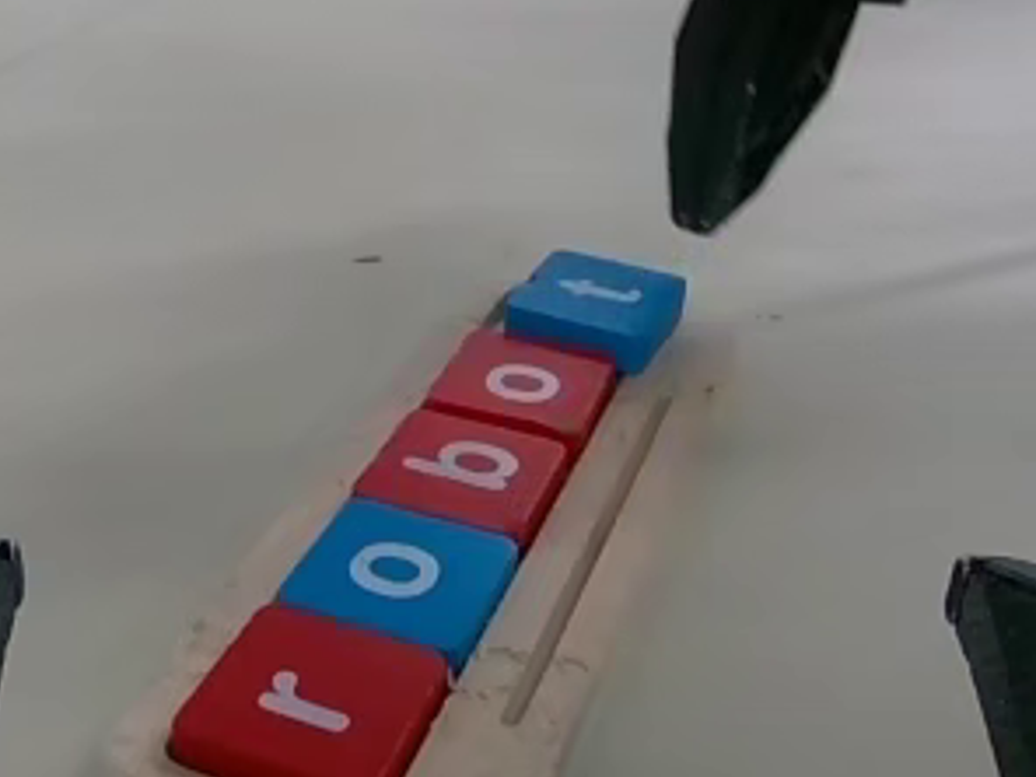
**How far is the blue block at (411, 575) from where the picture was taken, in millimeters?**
Its depth is about 209 millimeters.

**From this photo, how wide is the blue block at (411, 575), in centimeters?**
Around 3 centimeters, I'd say.

